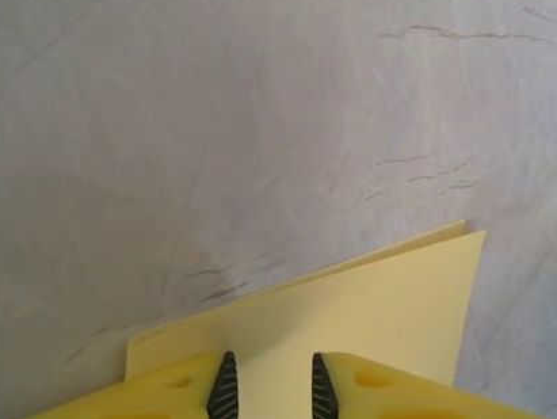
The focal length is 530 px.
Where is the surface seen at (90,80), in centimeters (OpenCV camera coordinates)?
(-2.3, -1.6, 6.4)

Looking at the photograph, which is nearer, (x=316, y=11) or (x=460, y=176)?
(x=316, y=11)

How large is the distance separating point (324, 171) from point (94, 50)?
4.8 cm

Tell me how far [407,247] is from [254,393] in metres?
0.048

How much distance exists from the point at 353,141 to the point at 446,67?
0.032 metres

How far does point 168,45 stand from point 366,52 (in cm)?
4.1

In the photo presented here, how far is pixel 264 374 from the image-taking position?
0.334ft

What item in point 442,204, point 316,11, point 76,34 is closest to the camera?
point 76,34

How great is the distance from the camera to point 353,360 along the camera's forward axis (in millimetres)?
86

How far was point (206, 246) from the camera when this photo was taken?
84 millimetres

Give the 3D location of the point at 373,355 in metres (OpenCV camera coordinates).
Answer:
(0.022, 0.034, 0.126)

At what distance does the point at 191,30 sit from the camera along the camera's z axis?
7.1 centimetres

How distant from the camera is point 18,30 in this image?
0.057 metres

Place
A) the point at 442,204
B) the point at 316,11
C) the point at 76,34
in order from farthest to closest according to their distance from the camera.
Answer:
1. the point at 442,204
2. the point at 316,11
3. the point at 76,34

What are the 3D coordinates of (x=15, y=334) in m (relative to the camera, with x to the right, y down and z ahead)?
(-0.033, 0.016, 0.067)

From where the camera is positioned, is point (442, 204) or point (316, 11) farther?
point (442, 204)

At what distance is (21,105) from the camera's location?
60mm

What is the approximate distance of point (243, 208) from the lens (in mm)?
87

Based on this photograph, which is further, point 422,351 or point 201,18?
point 422,351

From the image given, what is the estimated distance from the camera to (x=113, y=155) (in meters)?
0.069

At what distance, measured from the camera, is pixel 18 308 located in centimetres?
6.7

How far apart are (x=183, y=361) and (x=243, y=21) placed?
5.3 cm

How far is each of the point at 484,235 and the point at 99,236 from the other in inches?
4.40
